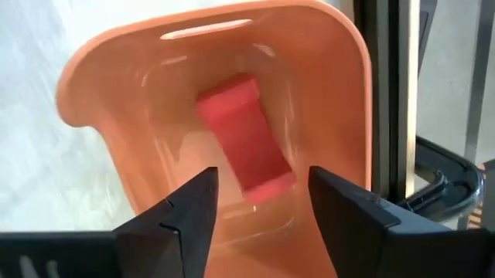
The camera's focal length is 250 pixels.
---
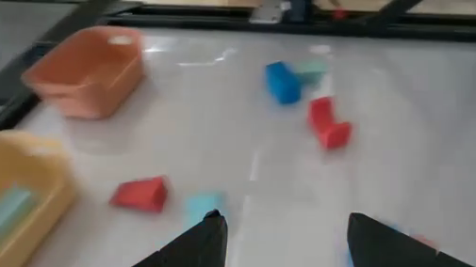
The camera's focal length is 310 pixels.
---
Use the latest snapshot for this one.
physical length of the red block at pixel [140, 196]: 6.0cm
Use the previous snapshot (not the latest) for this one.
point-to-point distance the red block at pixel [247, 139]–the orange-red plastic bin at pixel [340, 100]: 5.5cm
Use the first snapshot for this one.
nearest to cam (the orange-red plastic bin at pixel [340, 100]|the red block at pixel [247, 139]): the orange-red plastic bin
